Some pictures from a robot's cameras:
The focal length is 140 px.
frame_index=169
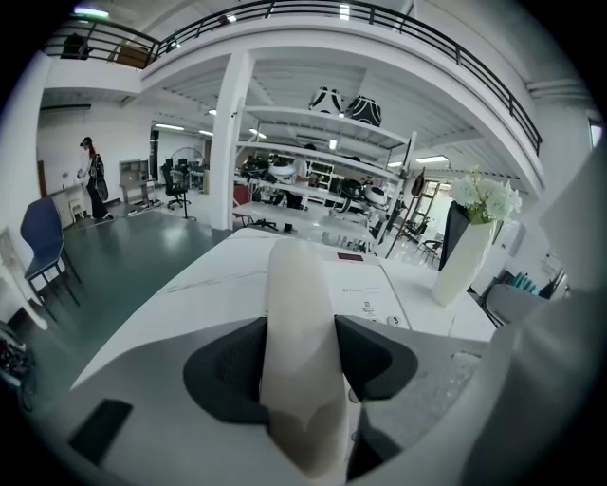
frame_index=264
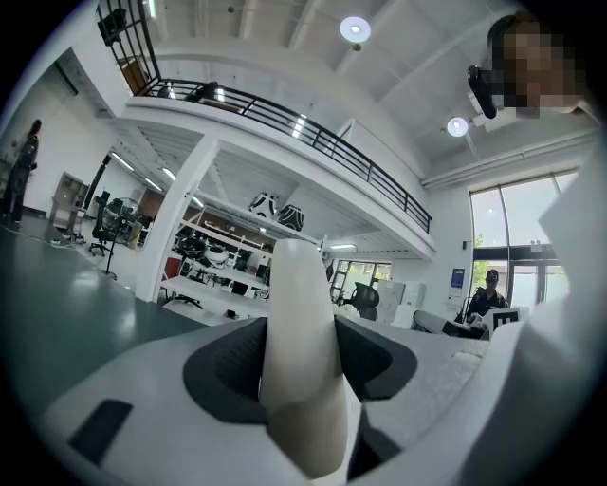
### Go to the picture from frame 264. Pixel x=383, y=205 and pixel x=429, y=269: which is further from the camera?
Pixel x=429, y=269

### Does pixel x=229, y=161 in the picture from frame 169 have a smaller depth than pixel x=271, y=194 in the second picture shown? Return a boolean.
True

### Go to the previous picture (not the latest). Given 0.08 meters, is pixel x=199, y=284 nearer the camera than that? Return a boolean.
False

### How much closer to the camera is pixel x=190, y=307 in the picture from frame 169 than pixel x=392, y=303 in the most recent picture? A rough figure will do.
3.1 meters

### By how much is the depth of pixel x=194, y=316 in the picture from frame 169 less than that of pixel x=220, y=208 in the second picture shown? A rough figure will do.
2.0 meters

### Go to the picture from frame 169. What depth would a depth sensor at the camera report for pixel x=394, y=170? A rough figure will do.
5.0 meters

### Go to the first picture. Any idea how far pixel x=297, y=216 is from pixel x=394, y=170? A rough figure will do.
5.7 meters

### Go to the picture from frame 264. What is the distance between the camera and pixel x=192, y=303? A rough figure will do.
2.1 meters

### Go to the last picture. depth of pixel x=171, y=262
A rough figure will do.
1.7 meters

